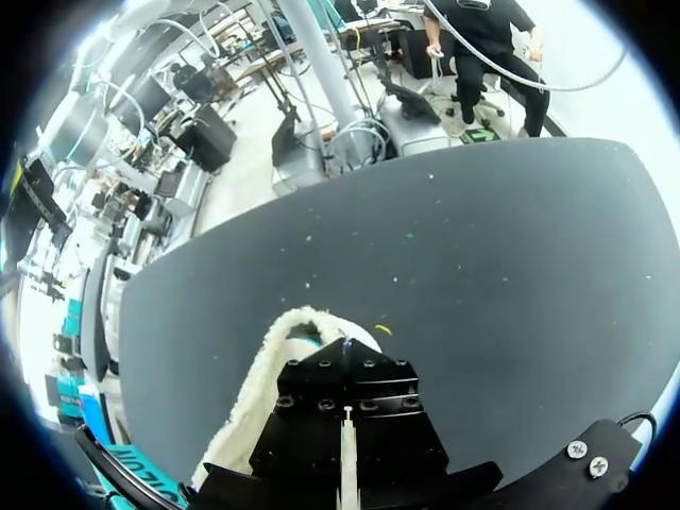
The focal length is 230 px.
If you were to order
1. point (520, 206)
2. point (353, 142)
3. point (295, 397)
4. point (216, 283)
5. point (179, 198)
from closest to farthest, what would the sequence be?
point (295, 397) → point (520, 206) → point (216, 283) → point (353, 142) → point (179, 198)

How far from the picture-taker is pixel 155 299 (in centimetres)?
26.6

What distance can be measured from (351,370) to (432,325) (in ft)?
0.28

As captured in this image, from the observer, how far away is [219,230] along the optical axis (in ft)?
0.83

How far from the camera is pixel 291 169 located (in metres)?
0.89

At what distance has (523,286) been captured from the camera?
12.9 centimetres

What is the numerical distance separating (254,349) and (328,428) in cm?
14.6

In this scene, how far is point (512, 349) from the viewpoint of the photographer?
11.8cm

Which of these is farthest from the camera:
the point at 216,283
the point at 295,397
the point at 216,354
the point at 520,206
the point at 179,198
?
the point at 179,198

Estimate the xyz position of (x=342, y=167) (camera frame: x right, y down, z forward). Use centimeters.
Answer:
(-1.3, -39.7, 89.7)

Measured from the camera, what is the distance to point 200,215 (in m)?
1.55

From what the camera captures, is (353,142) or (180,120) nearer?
(353,142)

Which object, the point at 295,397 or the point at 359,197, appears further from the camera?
the point at 359,197

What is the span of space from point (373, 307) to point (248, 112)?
114.47 inches

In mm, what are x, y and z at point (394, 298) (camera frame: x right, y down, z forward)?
(35, 27, 159)

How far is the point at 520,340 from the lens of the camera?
0.386 ft

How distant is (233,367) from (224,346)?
23 millimetres

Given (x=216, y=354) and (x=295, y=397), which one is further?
(x=216, y=354)

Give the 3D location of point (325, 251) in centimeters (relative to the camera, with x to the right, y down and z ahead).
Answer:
(-1.7, -0.8, 19.1)

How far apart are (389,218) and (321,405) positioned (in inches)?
5.95

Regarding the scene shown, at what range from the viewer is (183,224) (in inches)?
58.31

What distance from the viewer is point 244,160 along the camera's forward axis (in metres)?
1.60

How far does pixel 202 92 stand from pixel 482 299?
4.22 meters
